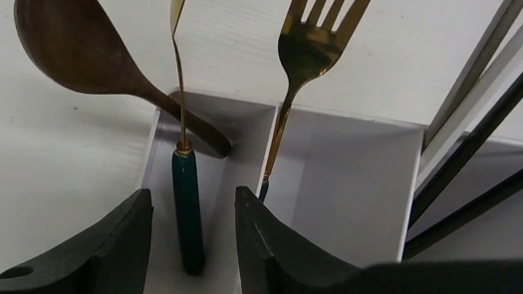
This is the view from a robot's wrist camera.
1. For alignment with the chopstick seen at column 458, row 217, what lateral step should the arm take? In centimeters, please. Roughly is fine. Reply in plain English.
Centering the tool tip on the chopstick seen at column 458, row 217 calls for a sideways translation of 11 cm right.
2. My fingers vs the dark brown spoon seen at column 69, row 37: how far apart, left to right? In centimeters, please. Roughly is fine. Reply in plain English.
The left-right offset of the dark brown spoon seen at column 69, row 37 with respect to the end effector is 4 cm left.
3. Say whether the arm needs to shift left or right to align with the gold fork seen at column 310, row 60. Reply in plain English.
For alignment with the gold fork seen at column 310, row 60, the direction of travel is right.
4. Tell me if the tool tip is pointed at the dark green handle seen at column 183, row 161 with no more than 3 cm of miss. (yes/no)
yes
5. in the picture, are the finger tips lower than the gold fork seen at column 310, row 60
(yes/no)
Yes.
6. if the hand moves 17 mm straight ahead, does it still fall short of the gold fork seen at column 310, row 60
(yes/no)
yes
